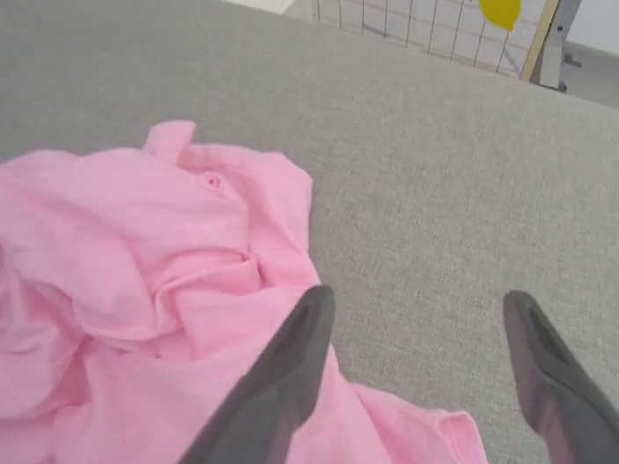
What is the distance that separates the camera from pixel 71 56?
1.288ft

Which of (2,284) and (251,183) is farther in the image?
(251,183)

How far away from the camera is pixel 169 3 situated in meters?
0.45

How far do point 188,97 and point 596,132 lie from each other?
328mm

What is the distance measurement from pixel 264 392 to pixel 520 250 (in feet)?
0.76

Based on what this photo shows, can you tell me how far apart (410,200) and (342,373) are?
0.12 m

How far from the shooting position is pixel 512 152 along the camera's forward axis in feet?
1.03

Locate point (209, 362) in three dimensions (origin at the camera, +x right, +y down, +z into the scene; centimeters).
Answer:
(-4.3, 5.8, 20.2)

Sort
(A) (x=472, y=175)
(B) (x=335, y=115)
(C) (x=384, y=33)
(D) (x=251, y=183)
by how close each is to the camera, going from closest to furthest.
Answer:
(D) (x=251, y=183) → (A) (x=472, y=175) → (B) (x=335, y=115) → (C) (x=384, y=33)

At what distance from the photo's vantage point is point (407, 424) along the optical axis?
198mm

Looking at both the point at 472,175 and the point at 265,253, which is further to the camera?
the point at 472,175

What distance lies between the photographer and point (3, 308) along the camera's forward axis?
0.23 metres

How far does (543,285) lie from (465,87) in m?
0.20

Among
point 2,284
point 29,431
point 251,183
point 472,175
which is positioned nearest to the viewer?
point 29,431

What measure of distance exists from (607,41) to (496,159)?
0.85 m

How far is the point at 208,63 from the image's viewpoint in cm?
38.6

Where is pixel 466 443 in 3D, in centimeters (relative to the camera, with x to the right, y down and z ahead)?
(7.4, 10.1, 19.2)

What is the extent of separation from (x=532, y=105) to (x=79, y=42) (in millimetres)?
382

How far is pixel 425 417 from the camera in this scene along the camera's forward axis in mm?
197

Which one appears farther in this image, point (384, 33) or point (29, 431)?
point (384, 33)

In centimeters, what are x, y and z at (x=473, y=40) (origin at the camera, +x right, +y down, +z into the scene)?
(32.5, -38.4, 83.9)

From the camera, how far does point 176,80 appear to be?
370 mm

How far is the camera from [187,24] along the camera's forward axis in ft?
1.40
